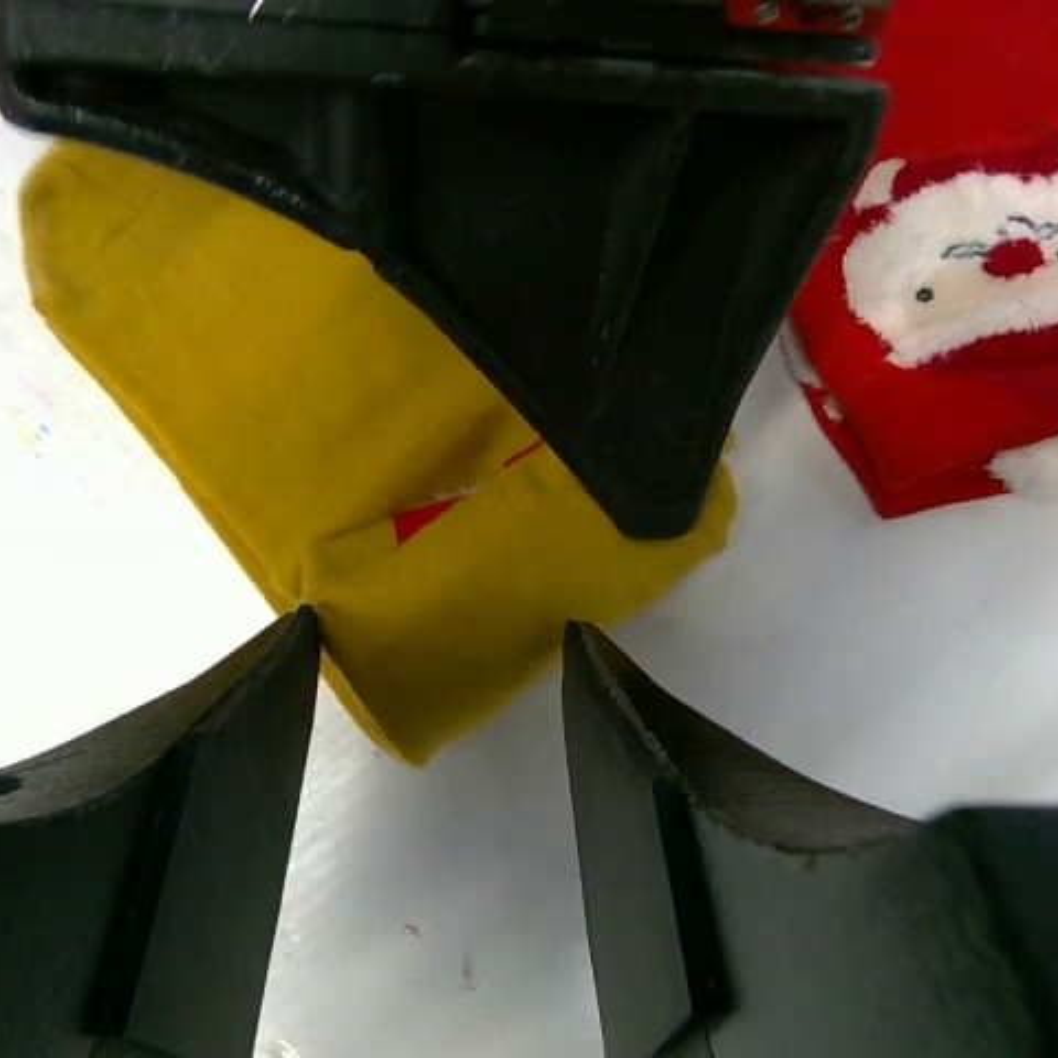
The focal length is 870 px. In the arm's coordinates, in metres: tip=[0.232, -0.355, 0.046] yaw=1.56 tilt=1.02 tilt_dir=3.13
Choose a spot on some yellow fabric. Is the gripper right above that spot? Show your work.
Yellow fabric: at (311, 408)
Where the gripper would land: (442, 638)
Error right in the image ~ -0.030 m
Error up in the image ~ 0.048 m
Image right, in the arm's axes = (cos(yaw), sin(yaw)) = (cos(1.56), sin(1.56)) = (0.011, 1.000)
Image up, in the arm's axes = (-sin(yaw), cos(yaw)) = (-1.000, 0.011)
Move = error right * image right + error up * image up = -0.030 * (0.011, 1.000) + 0.048 * (-1.000, 0.011) = (-0.048, -0.029) m
Target = tip + move = (0.232, -0.355) + (-0.048, -0.029) = (0.184, -0.384) m
Distance to move = sqrt((-0.048)**2 + (-0.029)**2) = 0.056 m
Lined up (within 0.02 m)? 0.056 >= 0.02, so no
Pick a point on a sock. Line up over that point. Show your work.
Sock: at (988, 325)
Where the gripper would land: (442, 638)
Error right in the image ~ 0.110 m
Error up in the image ~ 0.064 m
Image right, in the arm's axes = (cos(yaw), sin(yaw)) = (cos(1.56), sin(1.56)) = (0.011, 1.000)
Image up, in the arm's axes = (-sin(yaw), cos(yaw)) = (-1.000, 0.011)
Move = error right * image right + error up * image up = 0.110 * (0.011, 1.000) + 0.064 * (-1.000, 0.011) = (-0.063, 0.111) m
Target = tip + move = (0.232, -0.355) + (-0.063, 0.111) = (0.169, -0.244) m
Distance to move = sqrt((-0.063)**2 + 0.111**2) = 0.128 m
Lined up already (within 0.02 m)? 0.128 >= 0.02, so no
